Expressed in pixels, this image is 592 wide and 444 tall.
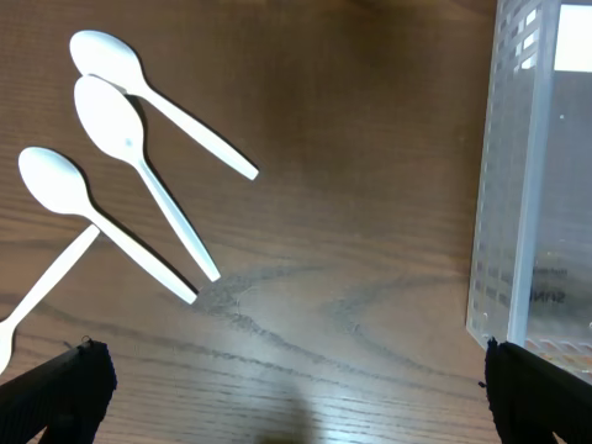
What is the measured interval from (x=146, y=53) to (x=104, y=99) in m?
0.045

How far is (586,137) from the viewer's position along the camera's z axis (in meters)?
0.279

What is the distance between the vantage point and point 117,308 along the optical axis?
29.6cm

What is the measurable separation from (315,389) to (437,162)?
0.614ft

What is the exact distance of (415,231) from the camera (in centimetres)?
28.8

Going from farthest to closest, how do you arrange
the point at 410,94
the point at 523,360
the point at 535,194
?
the point at 410,94 → the point at 535,194 → the point at 523,360

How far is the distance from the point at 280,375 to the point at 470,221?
7.00 inches

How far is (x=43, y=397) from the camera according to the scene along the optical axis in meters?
0.071

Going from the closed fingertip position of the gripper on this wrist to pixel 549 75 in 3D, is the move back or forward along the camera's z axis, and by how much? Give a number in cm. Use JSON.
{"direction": "forward", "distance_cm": 10.4}

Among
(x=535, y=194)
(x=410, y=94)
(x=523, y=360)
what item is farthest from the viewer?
(x=410, y=94)

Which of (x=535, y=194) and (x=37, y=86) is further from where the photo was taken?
(x=37, y=86)

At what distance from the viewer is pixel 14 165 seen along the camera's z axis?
293 millimetres

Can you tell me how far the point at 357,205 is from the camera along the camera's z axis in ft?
0.945

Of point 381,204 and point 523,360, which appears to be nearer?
point 523,360

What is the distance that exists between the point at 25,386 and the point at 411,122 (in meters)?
0.270

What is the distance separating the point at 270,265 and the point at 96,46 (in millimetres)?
202

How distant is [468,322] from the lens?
11.38 inches

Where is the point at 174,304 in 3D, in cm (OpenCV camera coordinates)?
(-9.0, 6.0, 29.4)

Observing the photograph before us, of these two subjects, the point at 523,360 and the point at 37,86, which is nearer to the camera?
the point at 523,360

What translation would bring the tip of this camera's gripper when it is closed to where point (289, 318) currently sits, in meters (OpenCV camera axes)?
(-0.004, 0.037, 0.198)

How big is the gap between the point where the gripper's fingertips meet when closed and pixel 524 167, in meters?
0.170

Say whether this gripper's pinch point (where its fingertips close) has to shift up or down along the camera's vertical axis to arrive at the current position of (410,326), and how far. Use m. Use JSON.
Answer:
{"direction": "down", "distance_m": 0.042}

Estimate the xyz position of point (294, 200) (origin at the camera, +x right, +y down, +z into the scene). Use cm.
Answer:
(-0.2, -1.6, 28.9)

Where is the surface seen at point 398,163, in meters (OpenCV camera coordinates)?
(0.073, -0.042, 0.286)

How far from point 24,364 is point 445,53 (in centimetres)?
38.6

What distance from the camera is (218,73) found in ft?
0.940

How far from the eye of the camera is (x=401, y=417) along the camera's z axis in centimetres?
29.4
